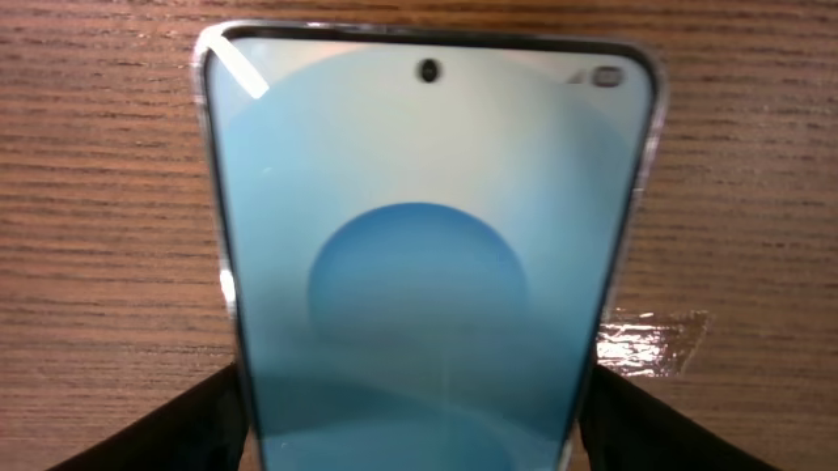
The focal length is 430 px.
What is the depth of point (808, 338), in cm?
9.5
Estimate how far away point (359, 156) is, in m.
0.07
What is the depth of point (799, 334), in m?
0.10
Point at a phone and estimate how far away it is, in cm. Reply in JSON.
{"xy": [432, 155], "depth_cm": 6.5}
